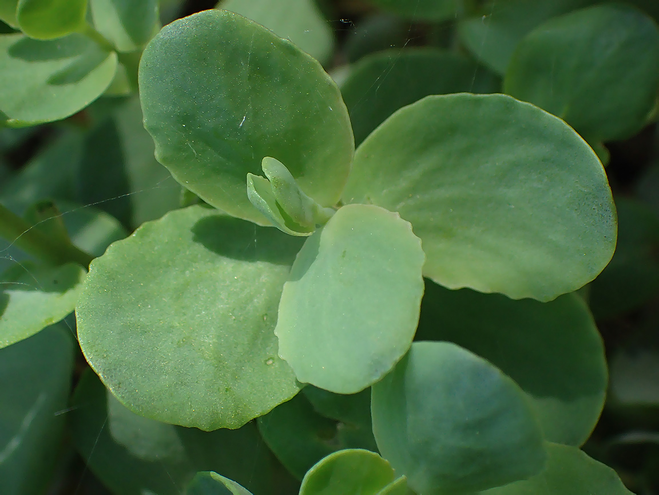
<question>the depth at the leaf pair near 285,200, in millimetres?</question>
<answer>99 mm</answer>
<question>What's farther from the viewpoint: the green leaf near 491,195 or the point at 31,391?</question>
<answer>the point at 31,391</answer>
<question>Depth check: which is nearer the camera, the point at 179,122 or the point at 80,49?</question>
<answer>the point at 179,122</answer>
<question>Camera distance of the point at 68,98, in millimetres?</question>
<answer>118 mm</answer>
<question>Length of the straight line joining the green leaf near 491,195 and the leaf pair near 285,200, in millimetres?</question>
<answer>23 mm</answer>
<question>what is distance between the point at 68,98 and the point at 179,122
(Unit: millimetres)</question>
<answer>24 mm</answer>
